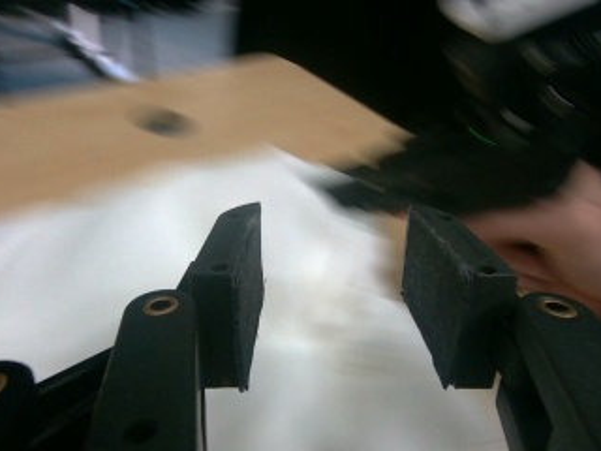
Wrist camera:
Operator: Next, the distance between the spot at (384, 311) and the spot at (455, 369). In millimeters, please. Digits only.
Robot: 200
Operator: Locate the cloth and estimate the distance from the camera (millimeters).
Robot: (85, 282), 251 millimetres
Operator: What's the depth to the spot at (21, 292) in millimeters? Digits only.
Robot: 238
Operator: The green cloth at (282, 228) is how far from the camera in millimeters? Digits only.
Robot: can't see any green cloth
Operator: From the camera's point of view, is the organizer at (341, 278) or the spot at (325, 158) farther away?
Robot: no organizer visible
